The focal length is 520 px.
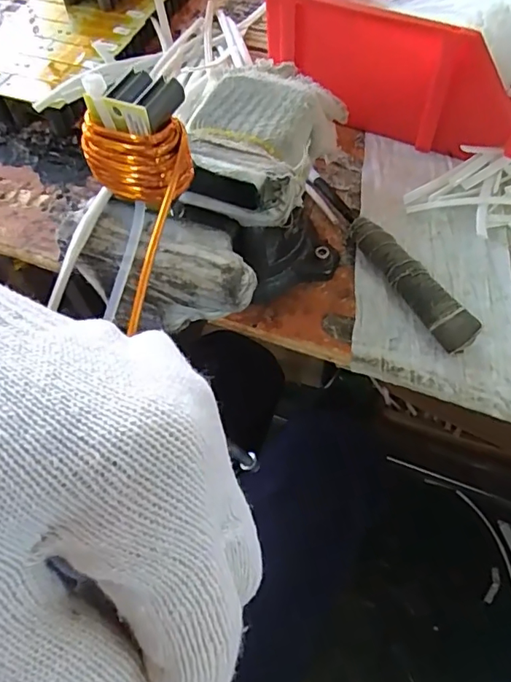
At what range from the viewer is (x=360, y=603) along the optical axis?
3.464 ft

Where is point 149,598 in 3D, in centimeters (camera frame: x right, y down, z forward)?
(-2.2, 5.5, 11.6)

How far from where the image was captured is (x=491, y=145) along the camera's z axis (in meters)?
0.435

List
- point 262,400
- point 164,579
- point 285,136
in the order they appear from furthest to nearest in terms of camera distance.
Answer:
point 262,400, point 285,136, point 164,579

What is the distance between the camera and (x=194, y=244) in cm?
26.3

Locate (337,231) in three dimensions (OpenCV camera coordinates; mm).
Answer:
(70, -92, 425)

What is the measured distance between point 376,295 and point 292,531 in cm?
88.5

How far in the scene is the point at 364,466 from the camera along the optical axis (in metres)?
1.163

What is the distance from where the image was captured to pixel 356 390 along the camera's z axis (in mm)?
1203

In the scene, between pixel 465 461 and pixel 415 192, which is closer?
pixel 415 192

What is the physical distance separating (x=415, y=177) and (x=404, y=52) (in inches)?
4.05

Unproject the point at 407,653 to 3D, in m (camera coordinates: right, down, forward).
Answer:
(0.283, 0.576, 0.980)

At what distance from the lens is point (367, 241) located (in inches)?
15.65

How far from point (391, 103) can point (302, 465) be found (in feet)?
2.973

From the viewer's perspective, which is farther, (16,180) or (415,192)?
(16,180)

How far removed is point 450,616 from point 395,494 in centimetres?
24.0

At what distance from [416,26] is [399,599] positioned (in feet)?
3.312

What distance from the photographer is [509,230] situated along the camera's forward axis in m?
0.414

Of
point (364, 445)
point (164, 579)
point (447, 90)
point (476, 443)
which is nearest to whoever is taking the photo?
point (164, 579)

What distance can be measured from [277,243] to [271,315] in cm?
5.4

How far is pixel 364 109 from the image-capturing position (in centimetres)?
47.0

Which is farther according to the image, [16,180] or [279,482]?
[279,482]

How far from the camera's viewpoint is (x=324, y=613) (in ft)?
3.506
